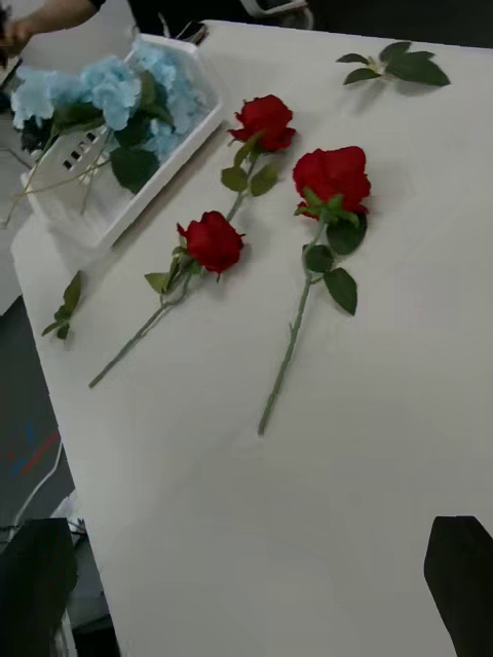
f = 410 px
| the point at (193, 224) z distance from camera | 50 centimeters |
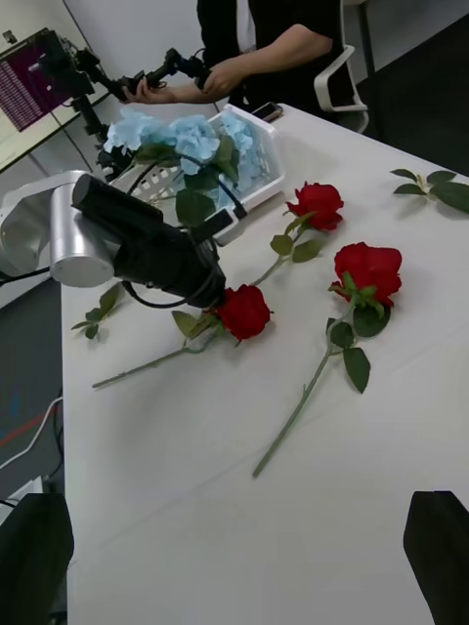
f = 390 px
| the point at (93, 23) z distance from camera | 190 centimeters |
